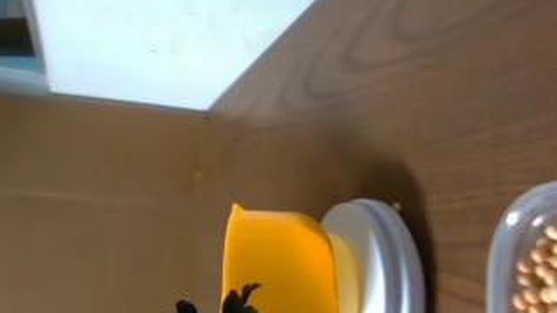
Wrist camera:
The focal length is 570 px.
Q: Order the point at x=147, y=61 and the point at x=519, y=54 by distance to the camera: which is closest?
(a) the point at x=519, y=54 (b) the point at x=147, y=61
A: (a) the point at x=519, y=54
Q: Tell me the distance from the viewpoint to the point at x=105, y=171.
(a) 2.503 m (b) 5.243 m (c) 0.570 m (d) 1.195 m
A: (d) 1.195 m
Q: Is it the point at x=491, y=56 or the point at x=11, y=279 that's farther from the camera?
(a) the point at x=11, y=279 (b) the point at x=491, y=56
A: (a) the point at x=11, y=279
